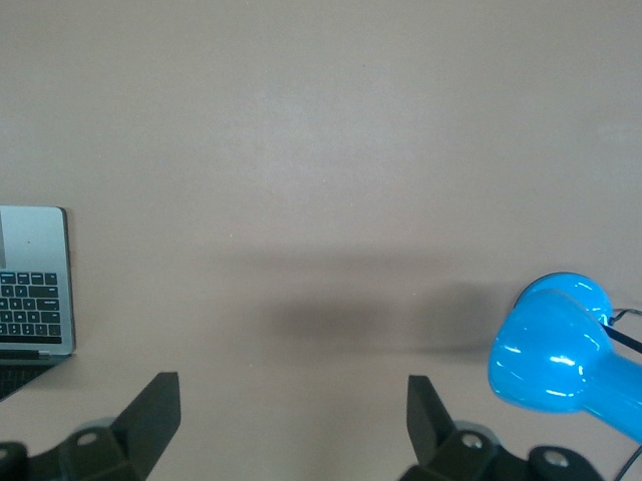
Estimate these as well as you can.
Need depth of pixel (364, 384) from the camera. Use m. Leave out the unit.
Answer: 0.568
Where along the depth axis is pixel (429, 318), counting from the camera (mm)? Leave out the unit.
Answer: 555
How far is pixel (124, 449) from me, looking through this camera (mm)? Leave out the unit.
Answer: 110
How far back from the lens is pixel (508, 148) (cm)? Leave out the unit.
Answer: 52.2
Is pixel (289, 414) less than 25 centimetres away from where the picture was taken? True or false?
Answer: false
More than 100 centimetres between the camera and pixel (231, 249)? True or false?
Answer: false
